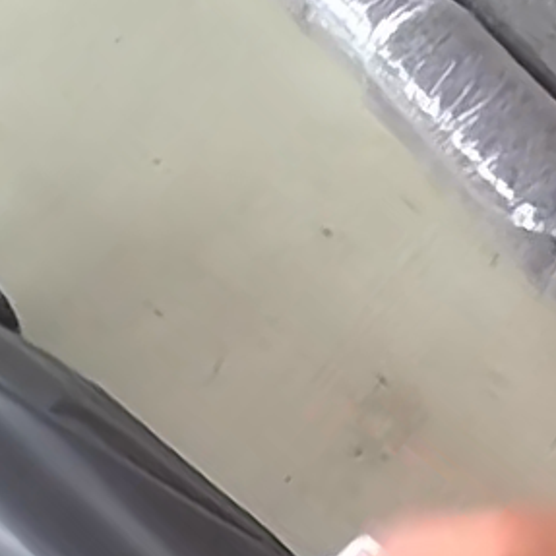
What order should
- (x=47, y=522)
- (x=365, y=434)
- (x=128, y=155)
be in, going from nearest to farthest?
(x=47, y=522) → (x=365, y=434) → (x=128, y=155)

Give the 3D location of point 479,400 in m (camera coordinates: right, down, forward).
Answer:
(0.099, 0.060, 0.546)

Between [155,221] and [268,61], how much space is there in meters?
0.124

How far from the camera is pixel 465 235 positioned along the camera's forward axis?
1.908ft

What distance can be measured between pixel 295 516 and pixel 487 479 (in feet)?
0.301

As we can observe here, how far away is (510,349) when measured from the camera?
1.819 ft

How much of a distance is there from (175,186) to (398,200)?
0.122 m

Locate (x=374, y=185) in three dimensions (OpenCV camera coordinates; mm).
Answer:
(53, -51, 607)

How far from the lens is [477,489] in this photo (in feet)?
1.729

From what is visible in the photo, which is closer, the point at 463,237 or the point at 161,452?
the point at 161,452

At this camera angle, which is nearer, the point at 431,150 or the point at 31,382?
the point at 31,382

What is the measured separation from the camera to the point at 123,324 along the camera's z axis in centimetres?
57.3

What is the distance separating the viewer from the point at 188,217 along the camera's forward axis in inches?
23.69

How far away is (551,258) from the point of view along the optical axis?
53.3 centimetres

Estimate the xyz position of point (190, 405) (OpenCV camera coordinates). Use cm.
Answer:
(-4.1, 6.1, 55.1)

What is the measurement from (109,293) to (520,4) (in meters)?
0.271

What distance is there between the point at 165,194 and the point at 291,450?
15.9 cm

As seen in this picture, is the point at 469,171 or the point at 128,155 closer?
the point at 469,171

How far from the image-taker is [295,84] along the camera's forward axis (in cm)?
64.0

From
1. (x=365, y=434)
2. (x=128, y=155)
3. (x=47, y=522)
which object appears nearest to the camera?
(x=47, y=522)

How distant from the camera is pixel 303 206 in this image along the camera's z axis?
0.605 m

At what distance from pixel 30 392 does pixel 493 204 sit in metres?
0.234

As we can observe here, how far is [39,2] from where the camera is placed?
0.672m
